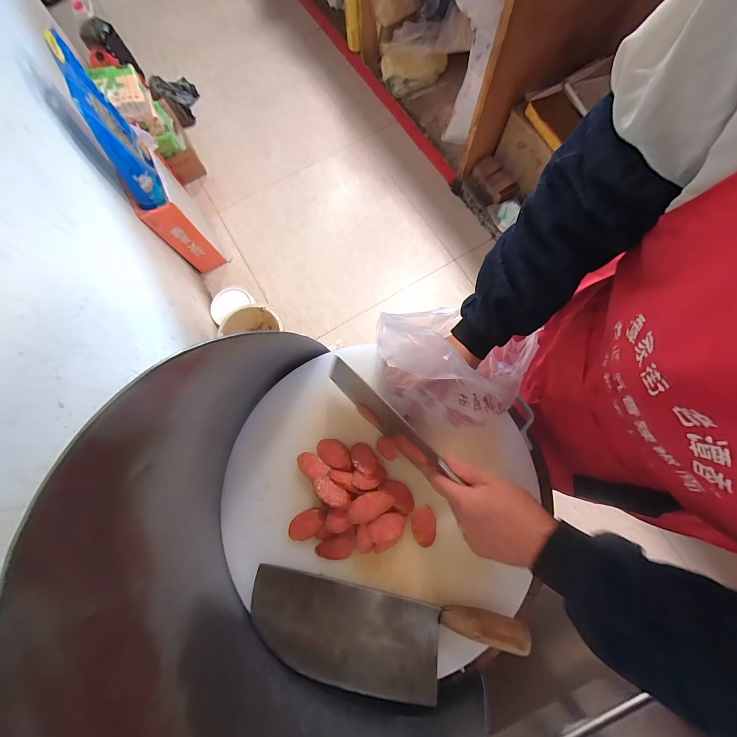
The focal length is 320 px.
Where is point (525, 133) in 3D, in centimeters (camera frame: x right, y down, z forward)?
(57.7, -86.6, 118.1)

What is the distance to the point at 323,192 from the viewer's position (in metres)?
1.59

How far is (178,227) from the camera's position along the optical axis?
124.0 centimetres

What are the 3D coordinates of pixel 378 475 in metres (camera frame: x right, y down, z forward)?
(0.013, 0.143, 0.429)

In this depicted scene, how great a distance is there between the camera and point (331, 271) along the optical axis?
1.41m

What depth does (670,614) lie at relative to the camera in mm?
242

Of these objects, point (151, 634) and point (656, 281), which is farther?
point (151, 634)

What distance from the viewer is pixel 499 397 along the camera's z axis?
0.41 metres

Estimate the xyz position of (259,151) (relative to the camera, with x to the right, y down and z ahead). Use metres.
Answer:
(-0.534, -1.064, 1.572)

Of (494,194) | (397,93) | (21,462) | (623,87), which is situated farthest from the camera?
(397,93)

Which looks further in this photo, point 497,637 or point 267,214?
point 267,214

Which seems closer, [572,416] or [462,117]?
[572,416]

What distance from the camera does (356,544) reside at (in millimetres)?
411

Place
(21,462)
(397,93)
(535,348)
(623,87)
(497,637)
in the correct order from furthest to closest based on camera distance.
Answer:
(397,93) > (535,348) > (497,637) > (21,462) > (623,87)

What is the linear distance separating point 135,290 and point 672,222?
0.93m

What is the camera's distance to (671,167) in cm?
23.8

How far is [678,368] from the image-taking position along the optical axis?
0.633ft

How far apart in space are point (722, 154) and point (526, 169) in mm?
1327

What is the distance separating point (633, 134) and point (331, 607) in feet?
1.82

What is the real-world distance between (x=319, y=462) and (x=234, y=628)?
21.3cm

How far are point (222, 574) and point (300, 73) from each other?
218.4cm

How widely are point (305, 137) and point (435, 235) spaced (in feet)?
2.81

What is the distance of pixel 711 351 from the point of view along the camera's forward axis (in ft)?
0.56
